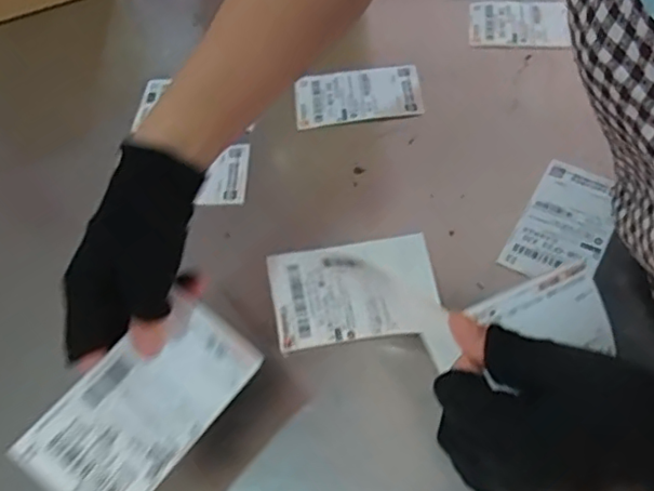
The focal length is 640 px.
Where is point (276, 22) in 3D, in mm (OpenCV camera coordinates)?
(-32, -140, 400)

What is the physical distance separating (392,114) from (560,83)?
0.564ft

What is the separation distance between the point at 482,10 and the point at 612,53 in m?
0.49

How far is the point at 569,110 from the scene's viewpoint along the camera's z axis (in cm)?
61.4

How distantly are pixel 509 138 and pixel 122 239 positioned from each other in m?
0.37

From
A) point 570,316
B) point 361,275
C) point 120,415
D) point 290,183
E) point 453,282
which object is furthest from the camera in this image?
point 290,183

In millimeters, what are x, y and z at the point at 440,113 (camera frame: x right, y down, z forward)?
(113, -132, 632)

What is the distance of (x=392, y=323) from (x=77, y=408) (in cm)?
23.2

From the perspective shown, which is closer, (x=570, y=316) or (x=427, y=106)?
(x=570, y=316)

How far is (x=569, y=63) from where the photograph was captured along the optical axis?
2.113 feet

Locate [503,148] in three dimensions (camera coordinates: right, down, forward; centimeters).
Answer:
(16.8, -9.2, 60.0)

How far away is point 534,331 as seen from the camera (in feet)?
1.07

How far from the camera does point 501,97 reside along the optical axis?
0.63m

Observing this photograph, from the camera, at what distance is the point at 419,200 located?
57.7cm

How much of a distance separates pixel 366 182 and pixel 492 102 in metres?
0.16

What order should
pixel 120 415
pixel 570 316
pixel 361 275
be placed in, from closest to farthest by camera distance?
1. pixel 570 316
2. pixel 120 415
3. pixel 361 275

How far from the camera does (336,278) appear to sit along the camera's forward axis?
1.631 feet

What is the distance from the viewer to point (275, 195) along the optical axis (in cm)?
60.6

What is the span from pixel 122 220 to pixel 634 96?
12.01 inches

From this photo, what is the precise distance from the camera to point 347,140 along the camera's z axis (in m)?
0.63

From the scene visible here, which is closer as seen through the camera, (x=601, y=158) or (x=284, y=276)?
(x=284, y=276)

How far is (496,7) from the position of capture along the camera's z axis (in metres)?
0.71

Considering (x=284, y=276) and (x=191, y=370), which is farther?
(x=284, y=276)
